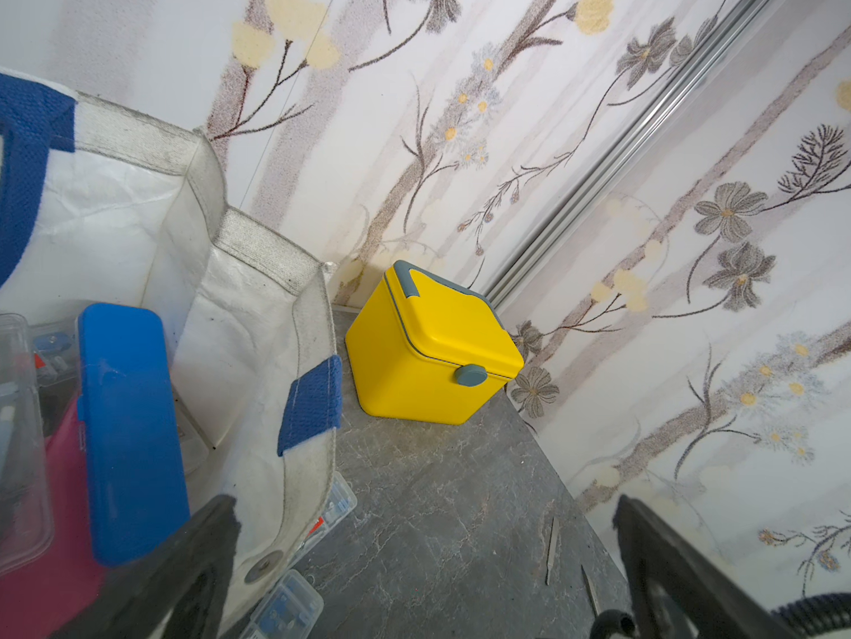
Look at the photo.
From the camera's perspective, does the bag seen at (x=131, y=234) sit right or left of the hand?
Left.
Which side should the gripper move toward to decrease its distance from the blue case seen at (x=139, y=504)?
Left.
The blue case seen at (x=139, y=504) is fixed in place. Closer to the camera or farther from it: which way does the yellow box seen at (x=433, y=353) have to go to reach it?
Closer.
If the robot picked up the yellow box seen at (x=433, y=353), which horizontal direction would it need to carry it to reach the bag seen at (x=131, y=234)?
Left.
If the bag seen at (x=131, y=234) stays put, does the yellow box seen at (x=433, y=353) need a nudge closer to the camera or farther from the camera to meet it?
Closer.
